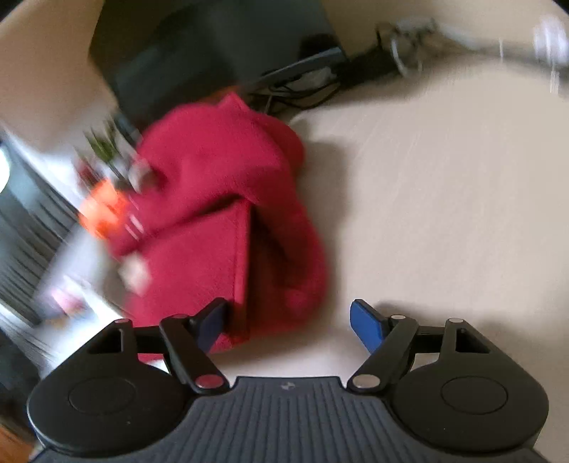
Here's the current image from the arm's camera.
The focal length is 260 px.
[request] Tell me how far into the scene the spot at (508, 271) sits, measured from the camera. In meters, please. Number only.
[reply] 0.114
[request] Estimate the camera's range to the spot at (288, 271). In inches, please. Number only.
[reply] 7.9
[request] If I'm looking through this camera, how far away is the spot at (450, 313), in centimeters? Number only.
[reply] 12.6
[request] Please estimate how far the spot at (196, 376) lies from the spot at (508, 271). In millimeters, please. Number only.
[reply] 158
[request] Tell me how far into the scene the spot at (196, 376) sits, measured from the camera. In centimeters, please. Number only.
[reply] 6.2
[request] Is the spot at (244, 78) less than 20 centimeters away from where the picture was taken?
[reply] no
